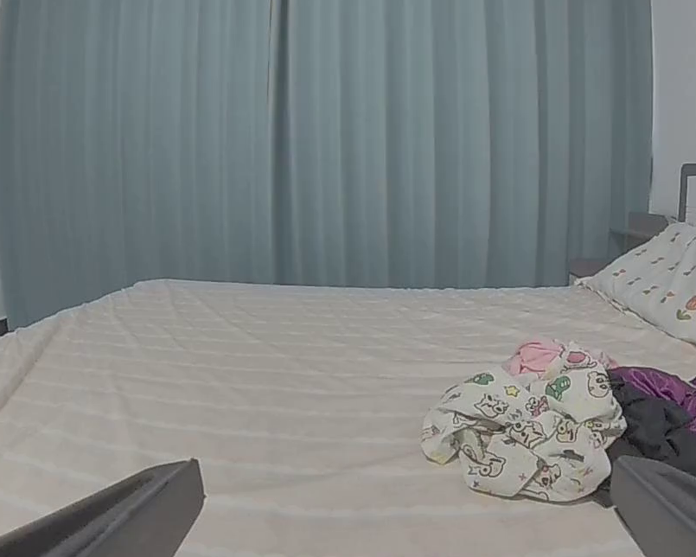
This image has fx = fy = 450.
Depth estimate for point column 436, row 491, please. Give it in mm.
That's 505 mm.
Of point column 390, row 188 and point column 681, row 309, which is a longer way from the camera?
Looks like point column 390, row 188.
Would you say point column 83, row 365 is behind point column 498, row 258, depth-wise, from the camera's view?
No
Am I right that point column 692, row 335 is closer to the camera than point column 358, row 110, or not?
Yes
